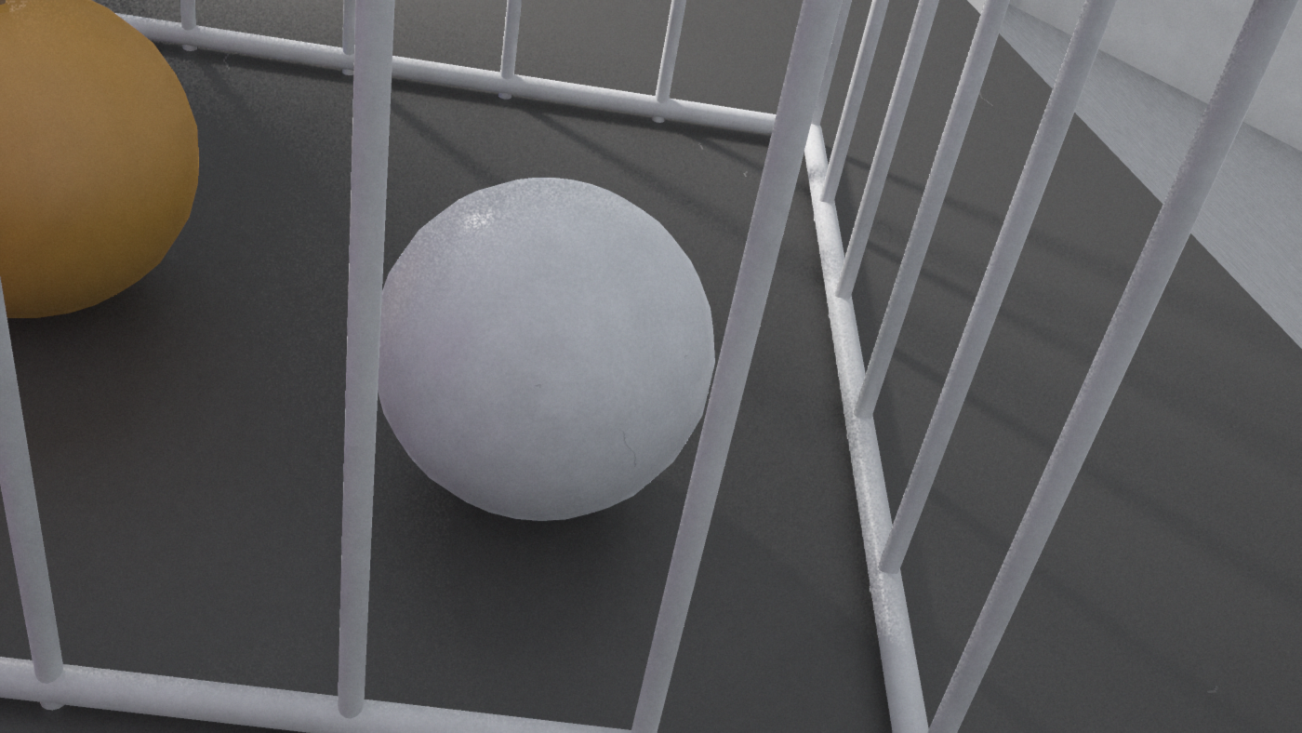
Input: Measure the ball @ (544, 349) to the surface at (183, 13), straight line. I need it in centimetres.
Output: 22.6
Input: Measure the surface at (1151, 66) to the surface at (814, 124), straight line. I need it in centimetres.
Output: 290.5
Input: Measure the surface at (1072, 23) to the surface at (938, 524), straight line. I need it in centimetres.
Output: 313.2
